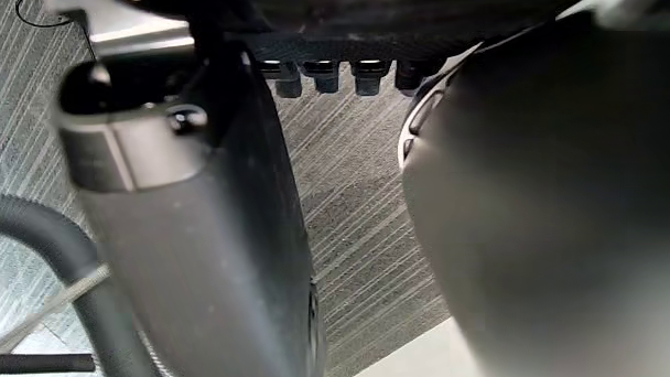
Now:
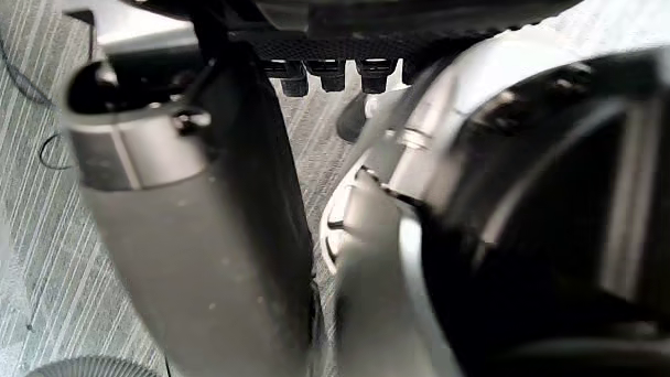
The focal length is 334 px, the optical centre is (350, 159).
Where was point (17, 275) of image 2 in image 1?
out of view
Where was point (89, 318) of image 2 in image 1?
[47, 183]
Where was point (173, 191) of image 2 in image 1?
on the gripper
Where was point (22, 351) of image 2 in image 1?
out of view
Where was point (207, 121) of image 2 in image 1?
on the gripper
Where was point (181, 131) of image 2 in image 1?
on the gripper
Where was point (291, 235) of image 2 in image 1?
on the gripper
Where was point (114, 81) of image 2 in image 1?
on the gripper
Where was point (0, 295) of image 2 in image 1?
out of view
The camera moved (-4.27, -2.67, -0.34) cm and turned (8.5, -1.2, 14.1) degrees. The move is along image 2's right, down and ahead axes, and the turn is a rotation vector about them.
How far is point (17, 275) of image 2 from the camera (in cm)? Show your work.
Same point in image 1: out of view, so can't triangulate
Estimated depth ≈ 78.6 cm
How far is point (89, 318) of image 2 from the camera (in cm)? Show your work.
Same point in image 1: (47, 183)
Lens distortion: small
Corrected for the turn = (47, 183) rotated by (-8.5, 1.2, -14.1) degrees = (69, 307)
Disparity in x = 69 - 89 = -20 px
Pixels from centre = 69 - 350 = -281 px
Depth = (focal length × move right - pixels from centre × move ahead) / disparity = (334 × (-4.27) - (-281) × (-0.34)) / (-20) = (-1426.18 - 95.54) / (-20) = -1521.72 / (-20) = 76.1 cm
